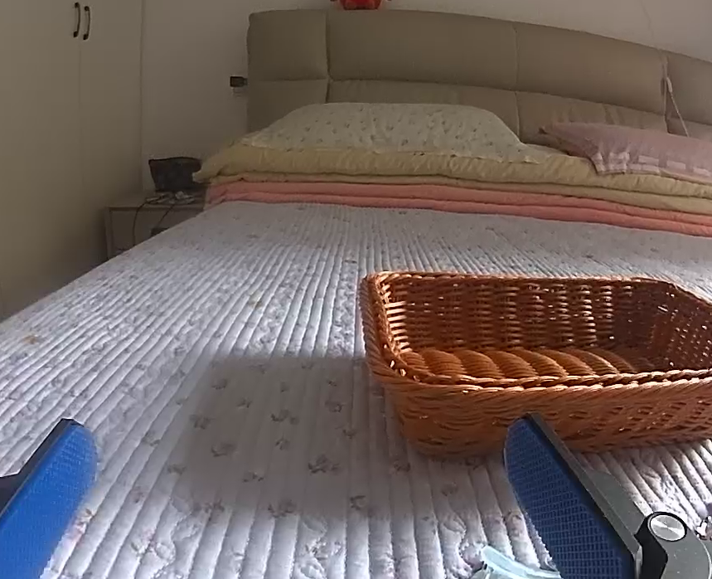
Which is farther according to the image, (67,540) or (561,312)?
(561,312)

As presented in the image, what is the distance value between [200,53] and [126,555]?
6.509 feet

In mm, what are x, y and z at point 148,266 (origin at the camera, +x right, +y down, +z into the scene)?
(-263, -29, 612)

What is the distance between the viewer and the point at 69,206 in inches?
57.07

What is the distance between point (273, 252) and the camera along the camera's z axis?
2.306 feet

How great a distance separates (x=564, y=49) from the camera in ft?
5.169

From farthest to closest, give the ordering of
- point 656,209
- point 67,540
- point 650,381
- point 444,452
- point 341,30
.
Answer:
point 341,30 > point 656,209 > point 444,452 > point 650,381 > point 67,540

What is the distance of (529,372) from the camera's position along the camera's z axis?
0.334 meters

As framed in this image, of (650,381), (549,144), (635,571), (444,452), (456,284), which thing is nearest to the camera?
(635,571)

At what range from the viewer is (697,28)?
160.0 centimetres

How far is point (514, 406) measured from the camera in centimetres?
23.0

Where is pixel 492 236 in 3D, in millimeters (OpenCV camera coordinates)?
(246, -93, 891)

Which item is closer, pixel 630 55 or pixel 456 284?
pixel 456 284

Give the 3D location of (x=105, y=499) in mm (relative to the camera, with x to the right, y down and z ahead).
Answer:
(-121, 105, 215)

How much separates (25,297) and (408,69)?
1.427 metres

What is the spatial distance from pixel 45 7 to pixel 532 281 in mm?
1542

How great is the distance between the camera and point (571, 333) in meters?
0.395

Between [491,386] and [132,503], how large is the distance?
181 mm

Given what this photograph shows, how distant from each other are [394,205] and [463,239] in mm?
332

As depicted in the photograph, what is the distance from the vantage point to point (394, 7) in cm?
170.2

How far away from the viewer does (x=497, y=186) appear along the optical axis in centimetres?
116.7

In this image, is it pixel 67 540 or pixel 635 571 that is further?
pixel 67 540

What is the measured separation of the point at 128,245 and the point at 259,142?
0.746 m
